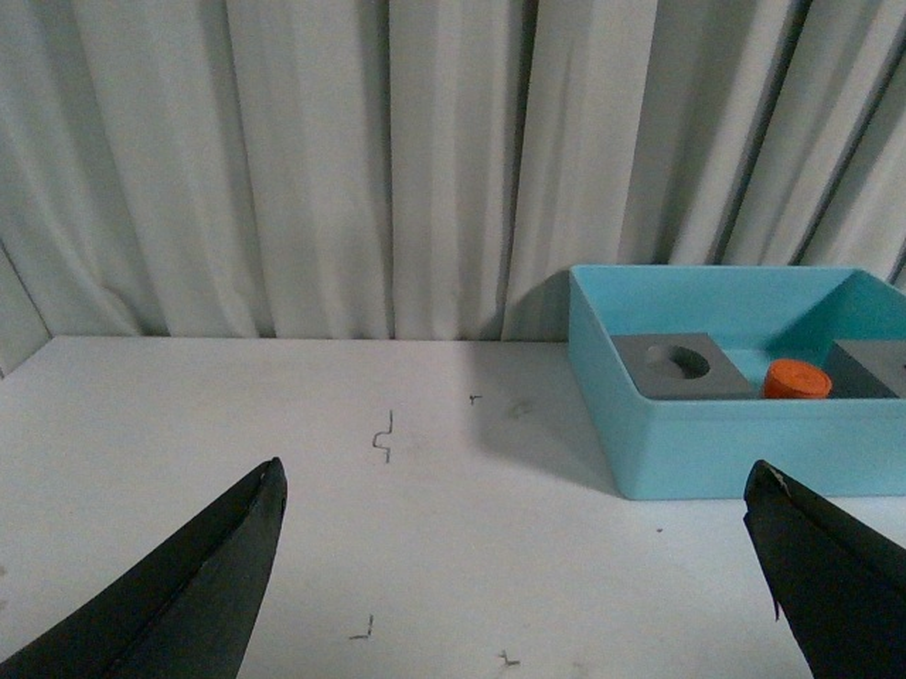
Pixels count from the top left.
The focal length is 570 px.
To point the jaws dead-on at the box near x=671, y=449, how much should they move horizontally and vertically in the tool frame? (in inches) Shift 5.9 in right and 7.8 in down.
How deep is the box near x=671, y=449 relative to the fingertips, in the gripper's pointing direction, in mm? Still 239 mm.
